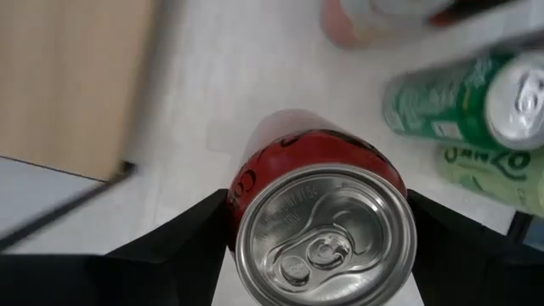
### Could you estimate how far the point at (x=466, y=128) is from the camera? A rough figure will do. Use a full sentence.
The point at (x=466, y=128) lies at roughly 177 mm from the camera.

### At what distance from the camera does the red can at (x=327, y=246) appear? A rough figure will do. Use a full sentence.
The red can at (x=327, y=246) sits 84 mm from the camera.

### From this vantage point, how far off is the point at (x=413, y=254)? A rough figure will do. Use a full sentence.
From the viewpoint of this photo, the point at (x=413, y=254) is 83 mm away.

### In this picture, how far from the camera is the point at (x=332, y=214)? A rough figure will do. Use a full sentence.
Judging by eye, the point at (x=332, y=214) is 83 mm from the camera.

### camera to the point at (x=89, y=52) distance pls
A rough figure will do. Use a full sentence.
Judging by eye, the point at (x=89, y=52) is 203 mm from the camera.

### What's the range from the camera to the point at (x=290, y=213)? A rough figure will do. Use a full sentence.
The point at (x=290, y=213) is at a depth of 83 mm.

